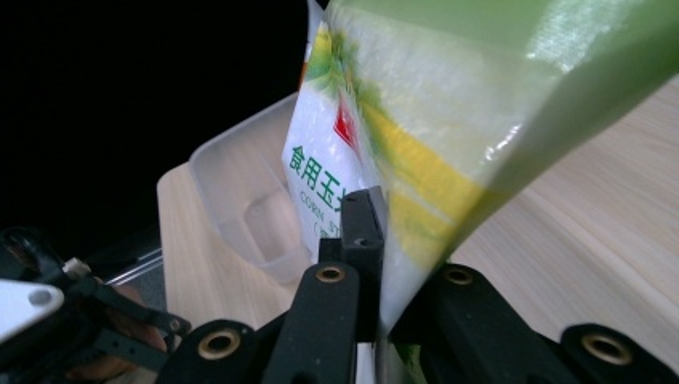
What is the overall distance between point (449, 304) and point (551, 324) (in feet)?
0.804

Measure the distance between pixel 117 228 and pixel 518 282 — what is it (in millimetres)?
1176

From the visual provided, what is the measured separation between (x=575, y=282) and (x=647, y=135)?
7.31 inches

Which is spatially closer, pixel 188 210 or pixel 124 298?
pixel 124 298

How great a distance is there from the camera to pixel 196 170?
0.330 meters

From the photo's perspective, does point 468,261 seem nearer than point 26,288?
No

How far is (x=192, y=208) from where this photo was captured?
0.432 m

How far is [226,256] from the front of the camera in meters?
0.370

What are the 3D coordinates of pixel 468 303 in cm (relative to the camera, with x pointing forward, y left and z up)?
(6.3, -2.4, -2.0)

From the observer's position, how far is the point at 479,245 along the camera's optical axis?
1.012 ft

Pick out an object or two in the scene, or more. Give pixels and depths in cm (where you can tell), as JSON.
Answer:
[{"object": "box", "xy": [241, 184], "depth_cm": 38.7}, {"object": "bag", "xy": [447, 120]}]

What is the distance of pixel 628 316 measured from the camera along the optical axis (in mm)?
244

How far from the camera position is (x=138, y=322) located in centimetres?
20.2

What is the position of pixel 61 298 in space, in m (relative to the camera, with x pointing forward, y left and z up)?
(0.182, 0.146, -0.056)

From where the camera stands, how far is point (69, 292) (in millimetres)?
195

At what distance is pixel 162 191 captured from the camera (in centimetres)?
46.8

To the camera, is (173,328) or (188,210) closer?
(173,328)

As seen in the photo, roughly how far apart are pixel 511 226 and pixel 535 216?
0.077 ft
